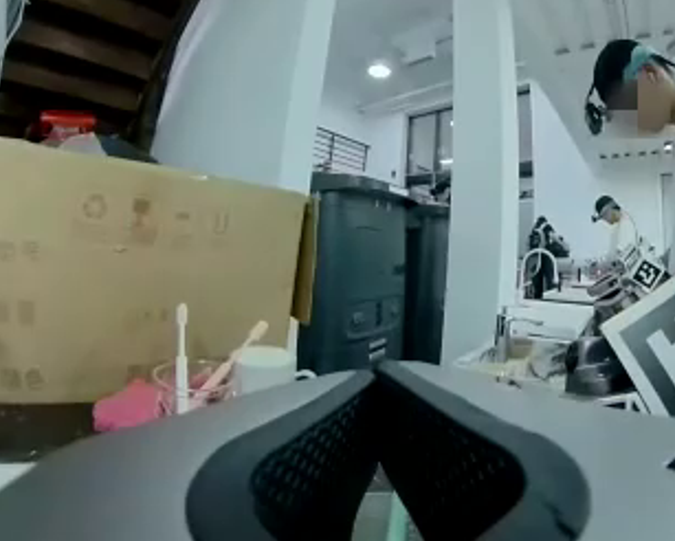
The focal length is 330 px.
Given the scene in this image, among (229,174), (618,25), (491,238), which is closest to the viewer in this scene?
(229,174)

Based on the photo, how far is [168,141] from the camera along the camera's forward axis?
5.451ft

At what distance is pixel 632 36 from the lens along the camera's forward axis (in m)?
1.55

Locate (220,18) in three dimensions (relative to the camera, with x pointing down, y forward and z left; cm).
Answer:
(-115.7, 126.8, 59.8)

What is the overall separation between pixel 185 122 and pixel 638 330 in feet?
5.70

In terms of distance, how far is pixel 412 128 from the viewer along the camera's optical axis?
15.548 feet

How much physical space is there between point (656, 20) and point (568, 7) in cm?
74.4

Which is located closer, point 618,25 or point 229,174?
point 229,174

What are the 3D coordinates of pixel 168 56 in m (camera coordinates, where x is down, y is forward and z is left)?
(-1.111, 1.492, 0.966)

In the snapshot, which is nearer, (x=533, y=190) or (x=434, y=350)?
(x=434, y=350)

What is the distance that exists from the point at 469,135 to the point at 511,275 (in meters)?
0.61

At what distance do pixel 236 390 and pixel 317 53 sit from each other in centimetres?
81.2

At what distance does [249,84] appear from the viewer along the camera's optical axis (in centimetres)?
92.9

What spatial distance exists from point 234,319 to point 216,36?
1.41 meters

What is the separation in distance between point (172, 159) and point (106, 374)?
1.41 m

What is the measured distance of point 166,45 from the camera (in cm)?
141.8

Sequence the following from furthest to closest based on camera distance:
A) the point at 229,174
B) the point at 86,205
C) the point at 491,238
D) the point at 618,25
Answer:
the point at 618,25, the point at 491,238, the point at 229,174, the point at 86,205

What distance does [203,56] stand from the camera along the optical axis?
1.38 m

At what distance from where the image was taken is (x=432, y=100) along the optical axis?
4.37 m

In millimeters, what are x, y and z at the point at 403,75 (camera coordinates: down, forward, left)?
(-2986, 4451, -975)

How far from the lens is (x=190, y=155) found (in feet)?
4.28

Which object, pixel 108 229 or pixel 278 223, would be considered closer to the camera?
pixel 108 229

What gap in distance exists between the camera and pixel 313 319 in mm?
1089
